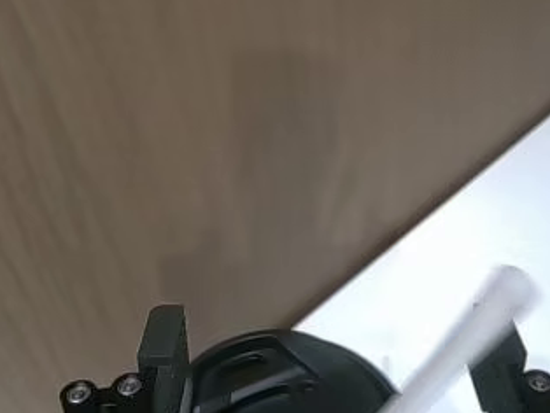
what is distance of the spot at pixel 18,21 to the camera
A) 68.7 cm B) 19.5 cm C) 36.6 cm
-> B) 19.5 cm
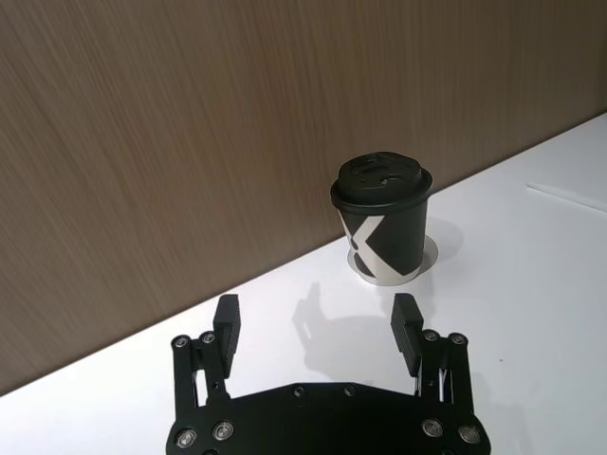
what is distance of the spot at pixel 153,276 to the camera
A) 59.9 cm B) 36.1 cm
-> B) 36.1 cm
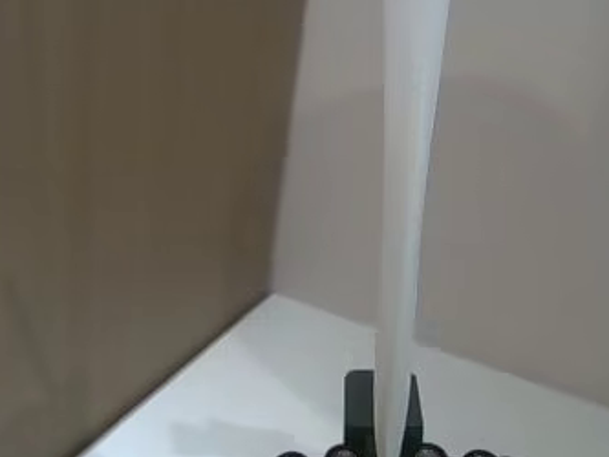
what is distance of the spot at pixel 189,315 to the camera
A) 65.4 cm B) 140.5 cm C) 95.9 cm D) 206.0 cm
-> A) 65.4 cm
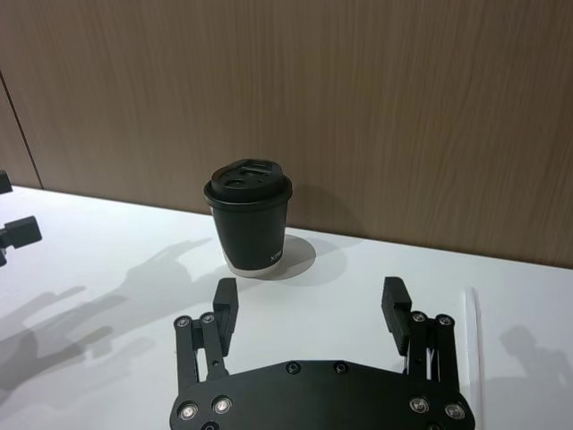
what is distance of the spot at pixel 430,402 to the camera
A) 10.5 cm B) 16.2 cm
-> A) 10.5 cm
